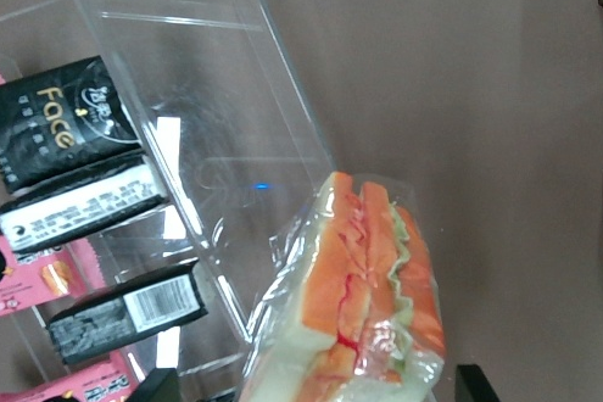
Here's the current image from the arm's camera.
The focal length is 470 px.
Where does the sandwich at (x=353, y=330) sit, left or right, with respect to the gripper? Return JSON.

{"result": "right"}

